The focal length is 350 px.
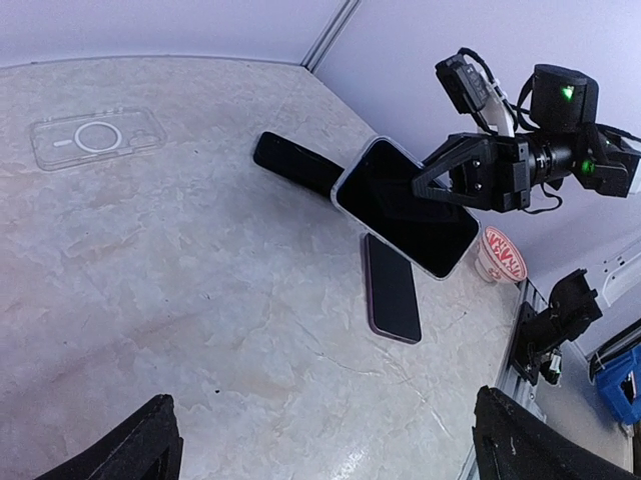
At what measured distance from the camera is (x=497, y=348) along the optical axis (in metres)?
0.471

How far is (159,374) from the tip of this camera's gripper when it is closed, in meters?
0.180

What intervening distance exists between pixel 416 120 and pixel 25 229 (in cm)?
74.6

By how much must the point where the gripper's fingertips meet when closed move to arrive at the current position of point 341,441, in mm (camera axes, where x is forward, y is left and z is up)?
(168, -15, -117)

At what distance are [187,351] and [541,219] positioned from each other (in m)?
0.709

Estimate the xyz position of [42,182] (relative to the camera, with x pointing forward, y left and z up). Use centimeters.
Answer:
(25.1, 25.6, 5.3)

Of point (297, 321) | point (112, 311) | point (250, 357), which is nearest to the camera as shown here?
point (112, 311)

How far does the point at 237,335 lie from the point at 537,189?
65.7cm

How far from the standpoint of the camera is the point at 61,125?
0.299 metres

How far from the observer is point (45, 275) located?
21.2cm

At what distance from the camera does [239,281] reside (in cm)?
31.4

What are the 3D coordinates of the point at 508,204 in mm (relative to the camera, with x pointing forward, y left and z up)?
(287, -168, 33)

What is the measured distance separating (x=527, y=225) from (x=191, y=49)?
0.760 metres

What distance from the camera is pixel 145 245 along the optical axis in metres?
0.281

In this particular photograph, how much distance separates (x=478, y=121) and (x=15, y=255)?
1.368ft

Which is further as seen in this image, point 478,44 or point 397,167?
point 478,44

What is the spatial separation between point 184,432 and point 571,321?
53.9 cm

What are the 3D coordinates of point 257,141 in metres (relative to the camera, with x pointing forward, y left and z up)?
(0.472, 0.088, 0.137)

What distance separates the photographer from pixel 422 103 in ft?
2.384

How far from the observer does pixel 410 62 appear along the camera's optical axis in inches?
27.90

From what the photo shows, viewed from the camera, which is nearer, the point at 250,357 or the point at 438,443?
the point at 250,357

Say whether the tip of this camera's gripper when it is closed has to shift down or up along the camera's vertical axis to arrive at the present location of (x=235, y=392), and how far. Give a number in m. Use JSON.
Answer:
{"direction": "down", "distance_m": 0.064}

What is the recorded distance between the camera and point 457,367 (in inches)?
15.65

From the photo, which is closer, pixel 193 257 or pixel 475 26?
pixel 193 257

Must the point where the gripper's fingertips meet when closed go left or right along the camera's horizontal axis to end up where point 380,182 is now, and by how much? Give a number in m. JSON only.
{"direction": "right", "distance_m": 0.048}

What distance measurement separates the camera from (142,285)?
25.8 centimetres

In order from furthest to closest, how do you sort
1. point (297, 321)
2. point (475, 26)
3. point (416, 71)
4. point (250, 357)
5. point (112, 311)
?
point (416, 71) → point (475, 26) → point (297, 321) → point (250, 357) → point (112, 311)
